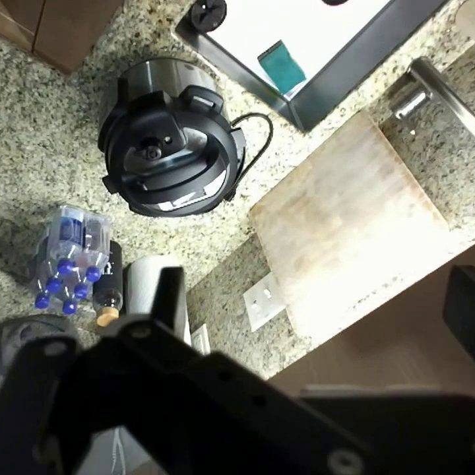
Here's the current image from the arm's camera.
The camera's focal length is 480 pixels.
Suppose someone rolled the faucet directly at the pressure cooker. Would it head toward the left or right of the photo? left
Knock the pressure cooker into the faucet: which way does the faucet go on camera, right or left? right
